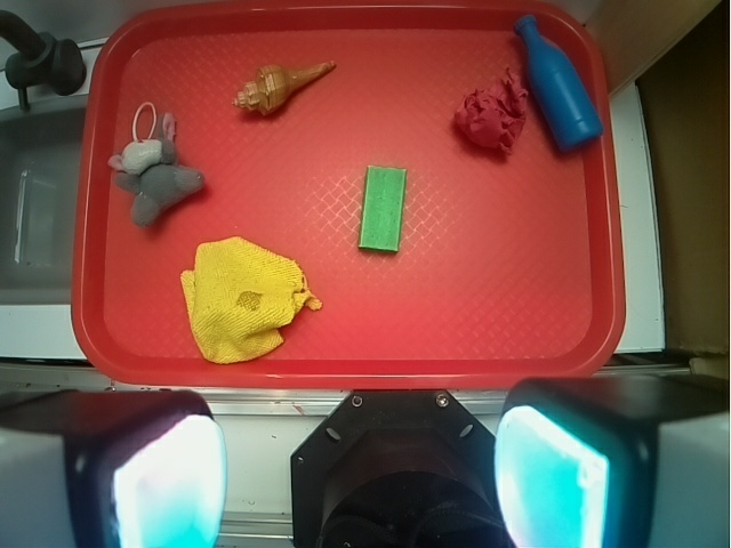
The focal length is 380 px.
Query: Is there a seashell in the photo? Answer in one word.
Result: Yes
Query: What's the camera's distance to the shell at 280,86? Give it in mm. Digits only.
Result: 282
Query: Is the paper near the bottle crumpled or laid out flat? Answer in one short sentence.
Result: The paper is crumpled.
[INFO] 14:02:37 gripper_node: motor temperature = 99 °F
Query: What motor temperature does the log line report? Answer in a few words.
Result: 99 °F
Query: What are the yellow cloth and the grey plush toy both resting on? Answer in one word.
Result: Tray
